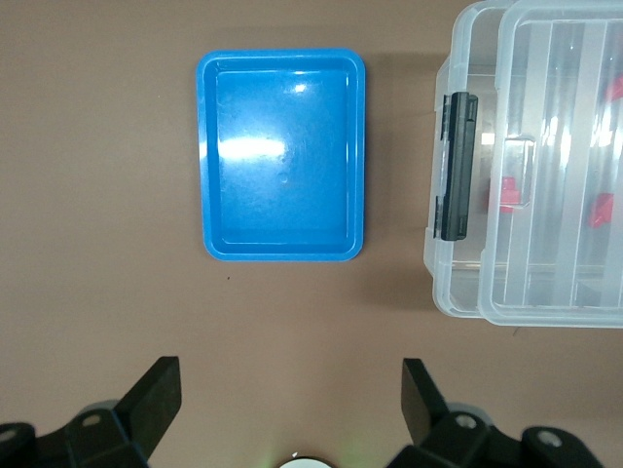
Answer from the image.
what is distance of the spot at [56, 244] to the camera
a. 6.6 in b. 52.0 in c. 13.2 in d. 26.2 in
d. 26.2 in
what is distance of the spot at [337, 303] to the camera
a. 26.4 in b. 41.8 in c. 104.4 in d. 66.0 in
a. 26.4 in
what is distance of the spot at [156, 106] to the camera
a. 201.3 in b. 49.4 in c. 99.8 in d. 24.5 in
d. 24.5 in
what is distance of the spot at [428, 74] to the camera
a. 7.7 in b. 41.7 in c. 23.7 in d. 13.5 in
c. 23.7 in
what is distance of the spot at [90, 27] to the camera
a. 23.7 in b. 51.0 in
a. 23.7 in
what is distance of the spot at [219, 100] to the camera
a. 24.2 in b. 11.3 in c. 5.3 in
a. 24.2 in
